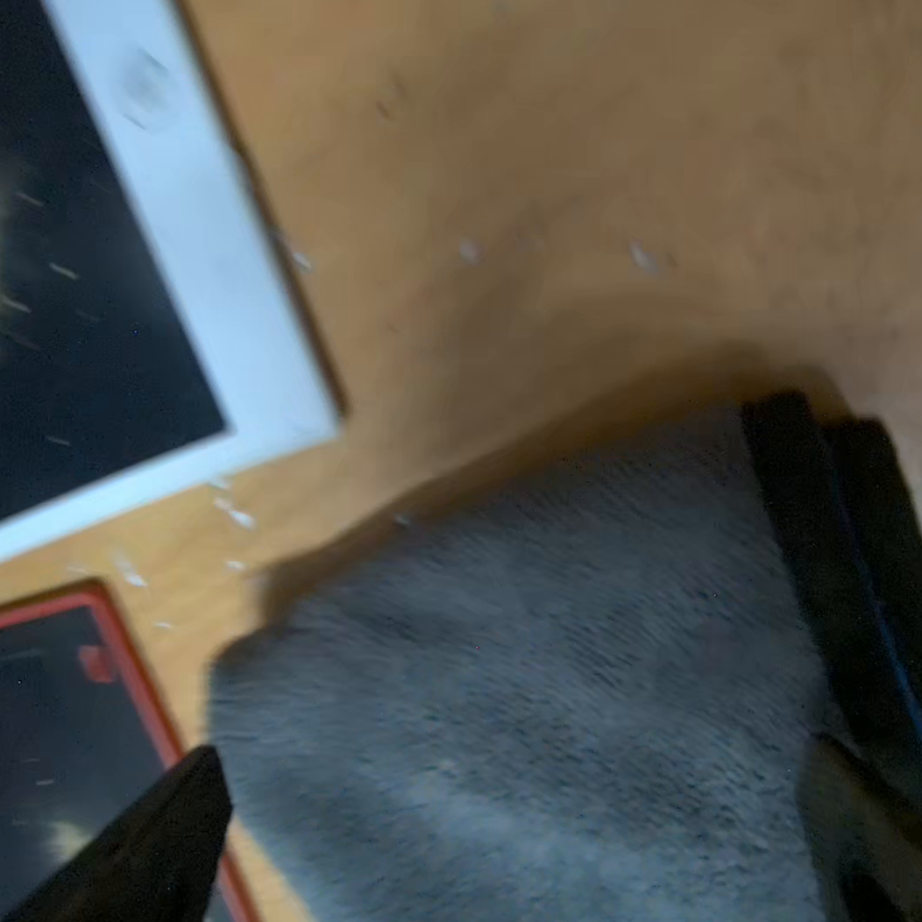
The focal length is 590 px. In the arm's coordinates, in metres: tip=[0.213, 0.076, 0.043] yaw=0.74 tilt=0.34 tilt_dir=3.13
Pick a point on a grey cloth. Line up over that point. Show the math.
Grey cloth: at (514, 728)
Going straight down, the gripper lands at: (530, 668)
Offset right in the picture ≈ -0.002 m
Offset up in the picture ≈ -0.012 m
Picture right, in the arm's axes = (cos(yaw), sin(yaw)) = (cos(0.74), sin(0.74)) = (0.738, 0.674)
Picture up, in the arm's axes = (-sin(yaw), cos(yaw)) = (-0.674, 0.738)
Move = offset right * picture right + offset up * picture up = -0.002 * (0.738, 0.674) + (-0.012) * (-0.674, 0.738) = (0.007, -0.010) m
Target = tip + move = (0.213, 0.076) + (0.007, -0.010) = (0.220, 0.066) m
Distance to move = sqrt(0.007^2 + (-0.010)^2) = 0.012 m
Already lined up (within 0.02 m)? 0.012 < 0.02, so yes
